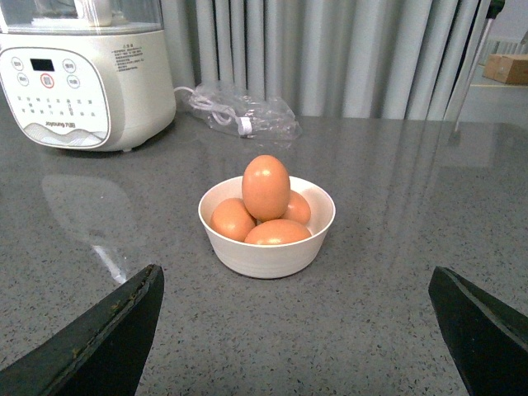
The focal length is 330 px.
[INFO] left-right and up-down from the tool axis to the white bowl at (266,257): Left by 7 millimeters, then down by 91 millimeters
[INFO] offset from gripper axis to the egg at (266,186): Left by 7 millimeters, then down by 54 millimeters
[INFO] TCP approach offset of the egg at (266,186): 163 millimeters
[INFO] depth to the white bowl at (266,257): 248 millimeters
